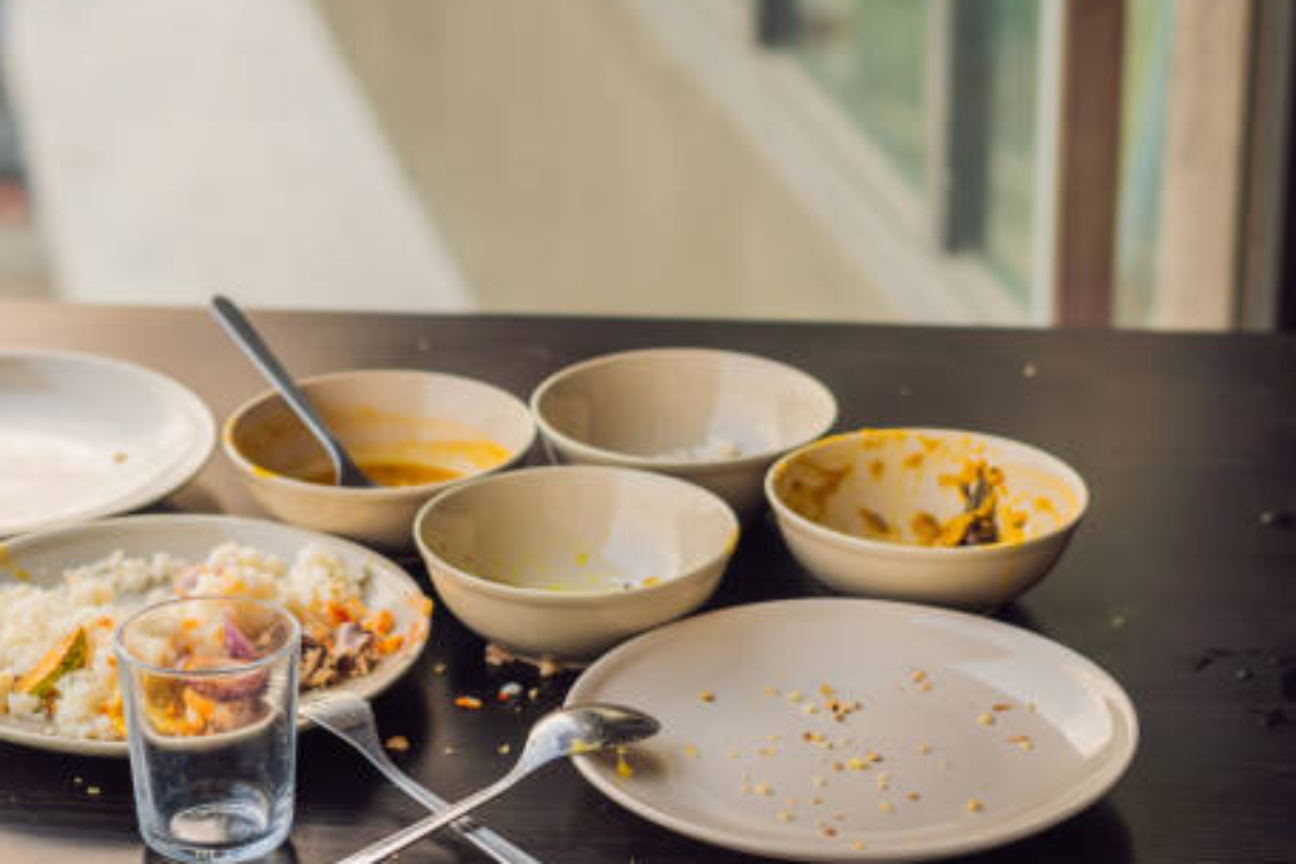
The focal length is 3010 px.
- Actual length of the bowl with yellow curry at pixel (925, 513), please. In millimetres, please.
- 144 millimetres
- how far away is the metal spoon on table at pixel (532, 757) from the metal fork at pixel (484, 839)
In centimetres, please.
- 4.2 centimetres
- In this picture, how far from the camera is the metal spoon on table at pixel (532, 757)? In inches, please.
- 47.0 inches
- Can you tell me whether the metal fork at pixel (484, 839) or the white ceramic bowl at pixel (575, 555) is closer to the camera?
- the metal fork
